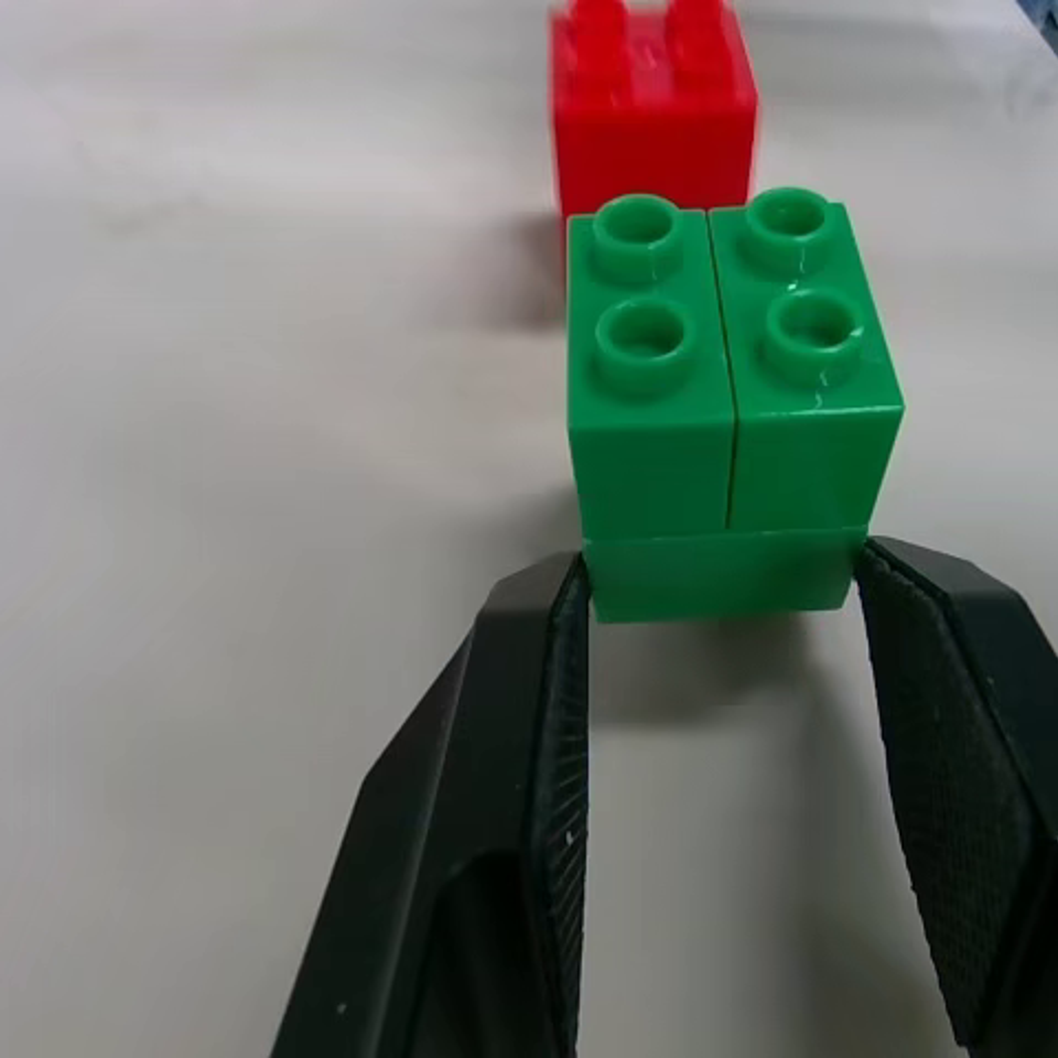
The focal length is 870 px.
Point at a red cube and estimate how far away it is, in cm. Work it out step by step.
Location: (655, 111)
Opposite edges: (551, 111), (757, 96)
Span in the image = √((757 − 551)² + (111 − 96)²) = 207 px
True span ≈ 3.0 cm
Depth = focal length × true span ÷ span in the image = 870 × 3.0 ÷ 207 = 12.6 cm
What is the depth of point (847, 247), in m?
0.101
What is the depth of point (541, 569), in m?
0.106
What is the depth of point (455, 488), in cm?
12.2
